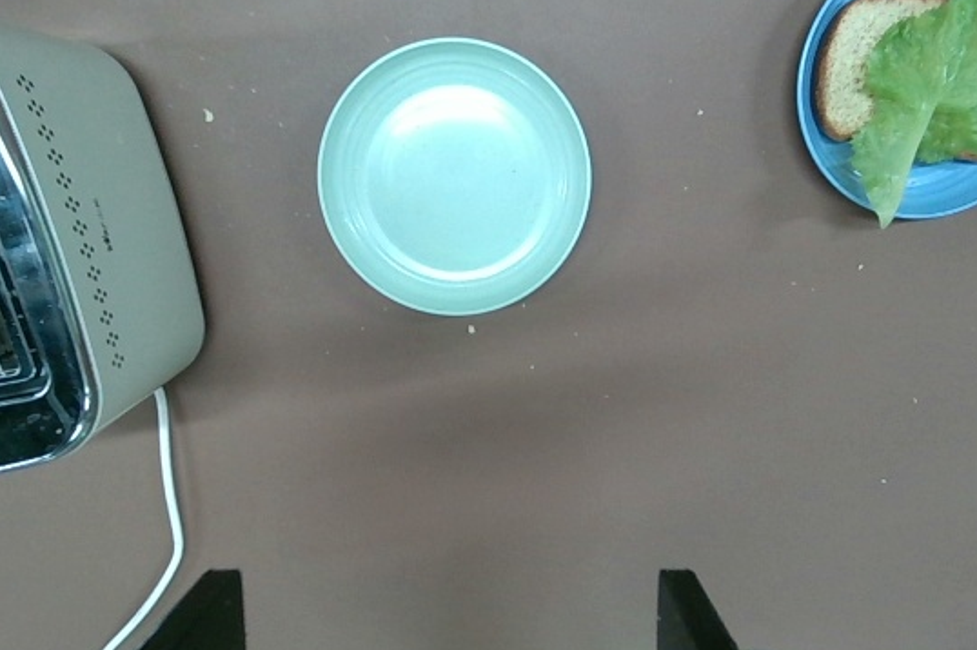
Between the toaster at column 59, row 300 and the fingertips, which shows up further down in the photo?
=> the fingertips
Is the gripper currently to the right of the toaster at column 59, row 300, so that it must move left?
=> yes
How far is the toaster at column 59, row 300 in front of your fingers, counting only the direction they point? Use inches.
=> about 8.3 in
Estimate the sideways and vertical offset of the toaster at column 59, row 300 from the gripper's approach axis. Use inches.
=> 8.8 in left and 2.1 in up
